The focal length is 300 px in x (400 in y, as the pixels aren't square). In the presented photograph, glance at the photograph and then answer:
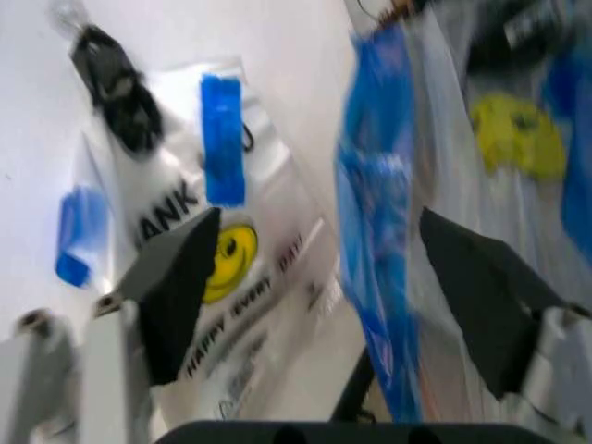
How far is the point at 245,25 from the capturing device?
19.50 inches

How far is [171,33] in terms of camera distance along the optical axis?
419 millimetres

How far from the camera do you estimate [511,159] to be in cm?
18.6

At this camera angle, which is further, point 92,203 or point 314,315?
point 314,315

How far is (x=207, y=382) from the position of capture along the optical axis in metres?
0.400

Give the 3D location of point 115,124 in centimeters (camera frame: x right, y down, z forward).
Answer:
(-21.1, -8.9, 35.3)

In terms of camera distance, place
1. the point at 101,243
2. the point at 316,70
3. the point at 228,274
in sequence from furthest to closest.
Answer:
1. the point at 316,70
2. the point at 228,274
3. the point at 101,243

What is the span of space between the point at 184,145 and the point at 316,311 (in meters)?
0.266

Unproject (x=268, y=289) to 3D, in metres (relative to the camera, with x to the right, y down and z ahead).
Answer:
(-0.036, 0.069, 0.430)

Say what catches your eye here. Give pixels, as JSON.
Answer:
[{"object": "bag", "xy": [379, 230]}]

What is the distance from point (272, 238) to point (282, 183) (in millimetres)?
63

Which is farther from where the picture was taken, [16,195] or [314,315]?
[314,315]

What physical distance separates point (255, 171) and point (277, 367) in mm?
227

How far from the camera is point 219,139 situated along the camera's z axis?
0.391 m

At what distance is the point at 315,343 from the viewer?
0.535m

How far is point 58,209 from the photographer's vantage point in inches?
12.97

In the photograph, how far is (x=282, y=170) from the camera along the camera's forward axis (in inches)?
17.62

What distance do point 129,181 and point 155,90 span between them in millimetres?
91
